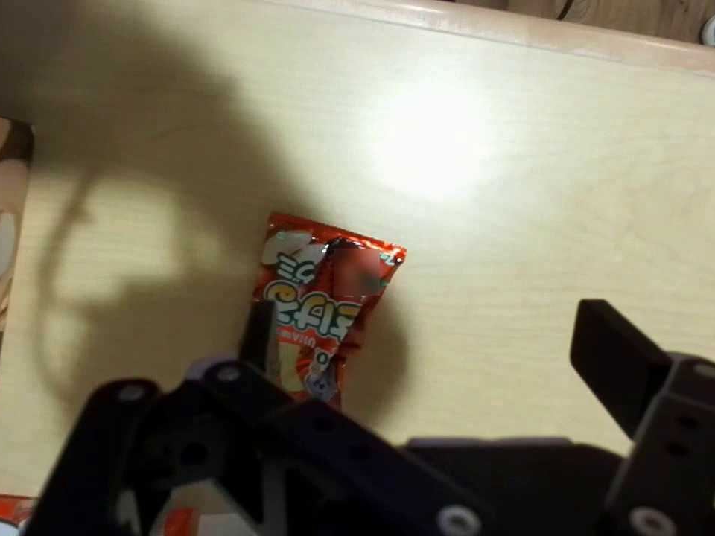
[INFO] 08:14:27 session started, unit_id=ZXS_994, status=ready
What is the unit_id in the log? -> ZXS_994
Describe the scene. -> A black gripper is positioned over a pale wood-grain surface, with a shiny red packet bearing Japanese writing near its left jaw. A bright glare shows on the surface and a dark shadow falls on the left. Parts of other items are visible at the left edge and in the bottom left corner.
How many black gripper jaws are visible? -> Two.
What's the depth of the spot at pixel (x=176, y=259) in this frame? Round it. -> Maybe 16 in.
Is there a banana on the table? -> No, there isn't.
